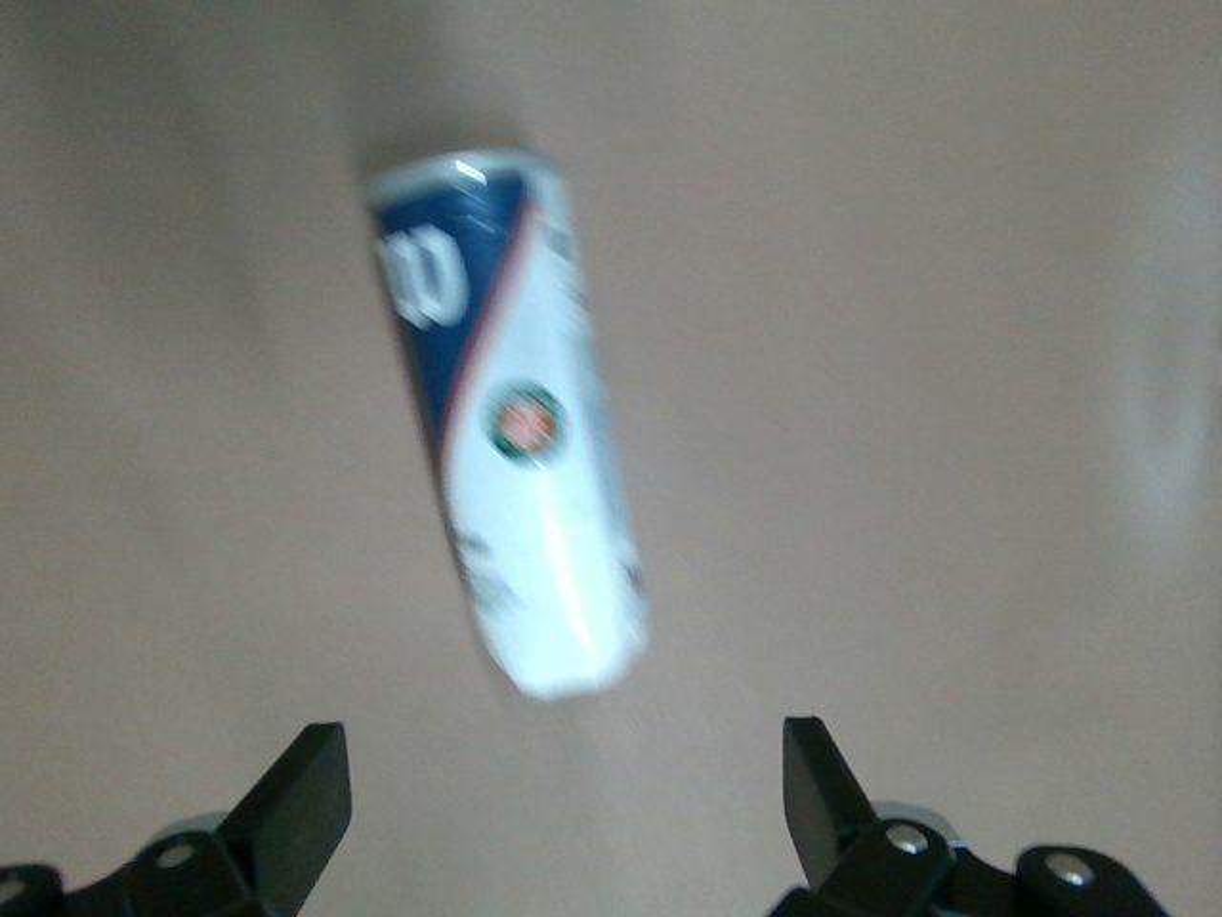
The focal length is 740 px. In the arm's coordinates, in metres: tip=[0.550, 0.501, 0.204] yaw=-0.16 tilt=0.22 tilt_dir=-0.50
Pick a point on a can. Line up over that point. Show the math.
Can: pixel (512, 497)
Where the gripper would land: (513, 545)
Offset right in the picture ~ 0.000 m
Offset up in the picture ~ 0.019 m
Picture right, in the arm's axes = (cos(yaw), sin(yaw)) = (cos(-0.16), sin(-0.16)) = (0.987, -0.159)
Picture up, in the arm's axes = (-sin(yaw), cos(yaw)) = (0.159, 0.987)
Move = offset right * picture right + offset up * picture up = 0.000 * (0.987, -0.159) + 0.019 * (0.159, 0.987) = (0.003, 0.019) m
Target = tip + move = (0.550, 0.501) + (0.003, 0.019) = (0.553, 0.520) m
Distance to move = sqrt(0.003**2 + 0.019**2) = 0.019 m
Lined up to begin with (within 0.02 m)? 0.019 < 0.02, so yes
